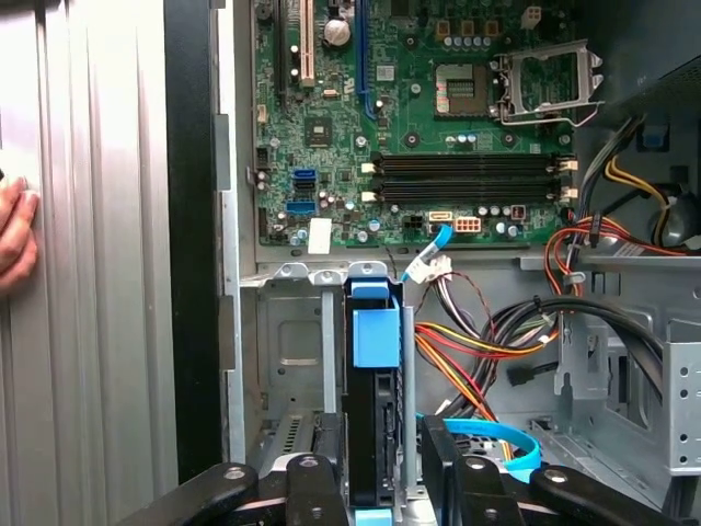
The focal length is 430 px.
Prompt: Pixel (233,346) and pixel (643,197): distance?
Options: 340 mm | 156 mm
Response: 340 mm

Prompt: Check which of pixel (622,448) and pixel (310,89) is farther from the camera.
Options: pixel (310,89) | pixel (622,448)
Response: pixel (310,89)

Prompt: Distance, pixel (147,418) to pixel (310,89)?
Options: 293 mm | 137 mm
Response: 293 mm

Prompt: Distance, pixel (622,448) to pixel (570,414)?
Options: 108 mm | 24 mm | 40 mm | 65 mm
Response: 65 mm

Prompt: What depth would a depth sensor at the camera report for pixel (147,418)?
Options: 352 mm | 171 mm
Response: 352 mm

